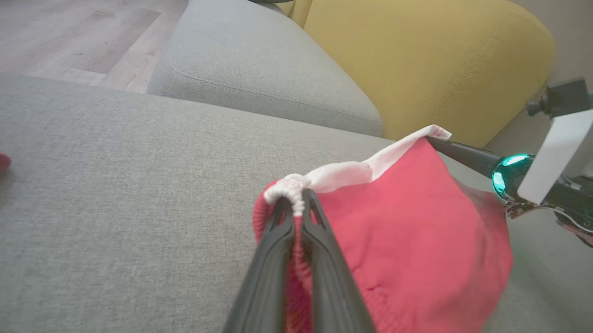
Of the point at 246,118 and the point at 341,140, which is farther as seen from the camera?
the point at 341,140

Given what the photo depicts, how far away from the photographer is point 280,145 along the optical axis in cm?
26.1

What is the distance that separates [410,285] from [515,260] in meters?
0.213

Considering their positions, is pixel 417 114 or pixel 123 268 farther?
pixel 417 114

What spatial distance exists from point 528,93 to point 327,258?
2.625 feet

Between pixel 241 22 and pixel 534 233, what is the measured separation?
882mm

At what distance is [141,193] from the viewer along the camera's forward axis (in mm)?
156

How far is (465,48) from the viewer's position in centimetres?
48.4

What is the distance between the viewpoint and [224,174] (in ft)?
0.644

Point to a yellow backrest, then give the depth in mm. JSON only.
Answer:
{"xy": [439, 60], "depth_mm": 531}

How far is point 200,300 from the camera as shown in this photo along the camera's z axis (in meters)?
0.122

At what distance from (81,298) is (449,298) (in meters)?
0.208

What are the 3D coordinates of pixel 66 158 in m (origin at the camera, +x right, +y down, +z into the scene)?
(-0.167, -0.013, 0.157)

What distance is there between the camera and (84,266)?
115 millimetres

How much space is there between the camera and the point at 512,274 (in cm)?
22.9

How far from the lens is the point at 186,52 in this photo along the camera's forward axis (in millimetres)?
451

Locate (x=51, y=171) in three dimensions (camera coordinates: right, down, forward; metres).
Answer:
(-0.167, -0.003, 0.146)

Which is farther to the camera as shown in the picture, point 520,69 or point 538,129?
point 538,129
